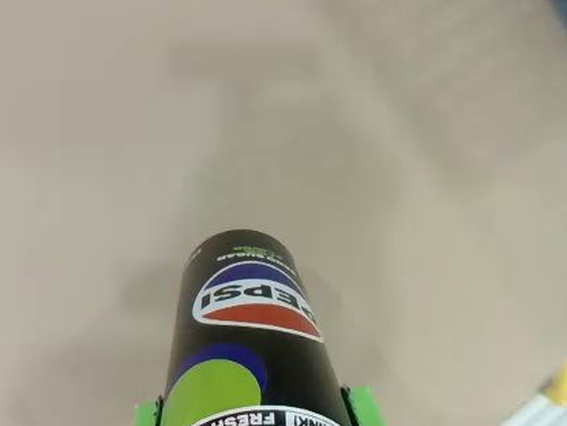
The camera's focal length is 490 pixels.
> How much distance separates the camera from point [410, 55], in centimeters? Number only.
27.3
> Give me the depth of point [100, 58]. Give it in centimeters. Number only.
24.8
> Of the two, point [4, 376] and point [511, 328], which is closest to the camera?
point [4, 376]
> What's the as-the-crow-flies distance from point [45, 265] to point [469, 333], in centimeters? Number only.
26.5
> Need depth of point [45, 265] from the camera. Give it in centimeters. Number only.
25.7
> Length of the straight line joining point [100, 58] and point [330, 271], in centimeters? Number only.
17.6
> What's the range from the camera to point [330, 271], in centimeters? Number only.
28.0
